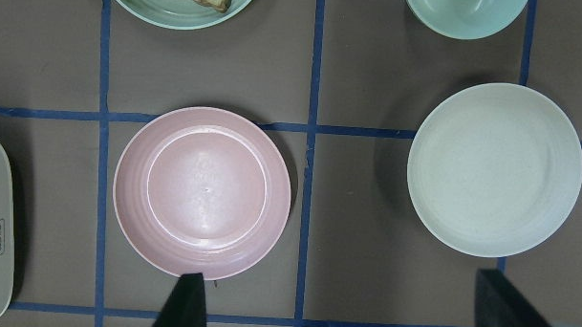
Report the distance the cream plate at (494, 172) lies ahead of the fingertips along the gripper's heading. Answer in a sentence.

The forward offset of the cream plate at (494, 172) from the gripper's fingertips along the approach axis is 36.1cm.

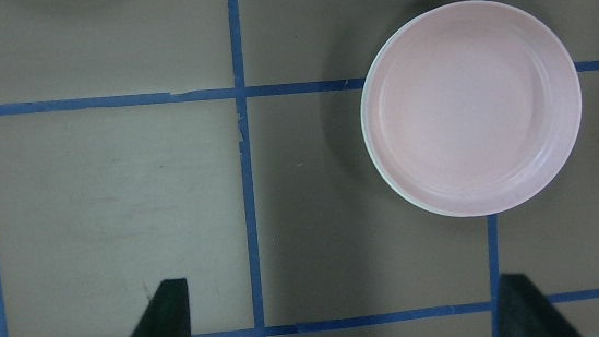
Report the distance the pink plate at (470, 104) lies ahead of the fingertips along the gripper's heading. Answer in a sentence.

The forward offset of the pink plate at (470, 104) from the gripper's fingertips along the approach axis is 33.9cm.

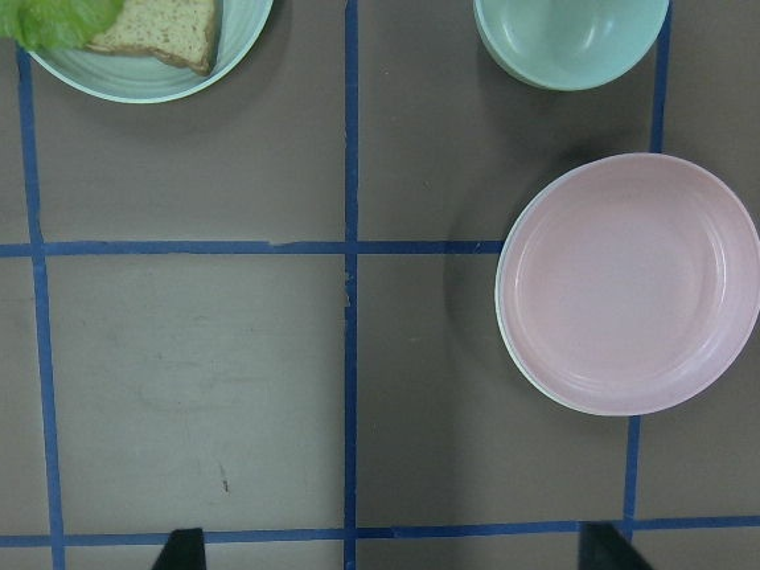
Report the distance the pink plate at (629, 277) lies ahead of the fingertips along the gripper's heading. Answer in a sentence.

The forward offset of the pink plate at (629, 277) from the gripper's fingertips along the approach axis is 34.4cm.

